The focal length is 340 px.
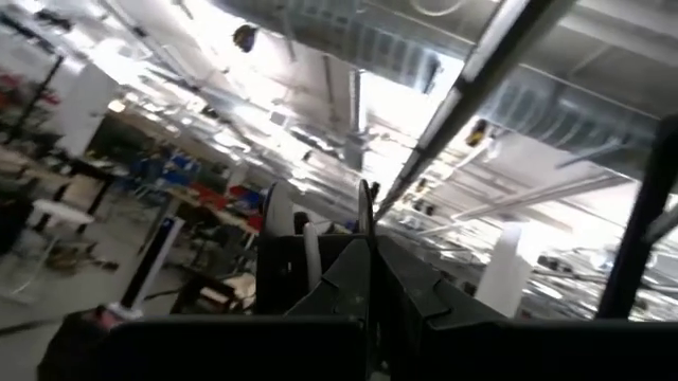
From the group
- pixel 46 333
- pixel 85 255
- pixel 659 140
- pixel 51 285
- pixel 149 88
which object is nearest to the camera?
pixel 659 140

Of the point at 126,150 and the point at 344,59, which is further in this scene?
the point at 126,150

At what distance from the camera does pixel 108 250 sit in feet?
15.103

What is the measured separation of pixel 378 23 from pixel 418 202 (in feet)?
11.806

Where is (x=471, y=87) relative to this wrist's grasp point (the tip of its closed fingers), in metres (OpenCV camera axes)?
(0.683, -0.581, 1.696)

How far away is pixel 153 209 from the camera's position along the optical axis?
5326mm

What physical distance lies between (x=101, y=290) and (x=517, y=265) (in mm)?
4954

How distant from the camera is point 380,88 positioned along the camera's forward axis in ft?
11.480

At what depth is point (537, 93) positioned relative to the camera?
2453 millimetres

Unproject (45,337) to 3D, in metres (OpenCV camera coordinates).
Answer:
(-2.018, 0.981, 2.311)

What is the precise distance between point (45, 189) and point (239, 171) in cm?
269.4

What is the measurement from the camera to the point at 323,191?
5.604 meters

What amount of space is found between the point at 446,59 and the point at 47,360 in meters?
3.074

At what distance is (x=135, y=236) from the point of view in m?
5.149

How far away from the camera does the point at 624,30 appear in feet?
6.270

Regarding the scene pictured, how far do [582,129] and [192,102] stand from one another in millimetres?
5278

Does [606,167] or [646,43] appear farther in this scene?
[606,167]

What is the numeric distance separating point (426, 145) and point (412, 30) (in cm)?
92.9

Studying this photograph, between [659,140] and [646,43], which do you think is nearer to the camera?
[659,140]

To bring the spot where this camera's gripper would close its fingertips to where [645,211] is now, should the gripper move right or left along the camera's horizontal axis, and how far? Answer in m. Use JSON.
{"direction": "right", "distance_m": 0.521}

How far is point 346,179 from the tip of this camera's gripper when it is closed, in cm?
548.8

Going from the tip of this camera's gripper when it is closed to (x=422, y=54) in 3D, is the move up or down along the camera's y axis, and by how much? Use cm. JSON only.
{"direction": "up", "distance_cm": 101.1}

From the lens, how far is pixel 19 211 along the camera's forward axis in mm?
3161

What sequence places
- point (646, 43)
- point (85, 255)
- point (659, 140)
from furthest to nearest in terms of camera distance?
point (85, 255), point (646, 43), point (659, 140)

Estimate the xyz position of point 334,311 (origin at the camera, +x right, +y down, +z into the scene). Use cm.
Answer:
(-0.1, 2.1, 6.2)

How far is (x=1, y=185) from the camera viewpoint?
2.979 metres

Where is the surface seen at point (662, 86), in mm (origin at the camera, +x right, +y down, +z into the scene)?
(2106, -702, 2221)
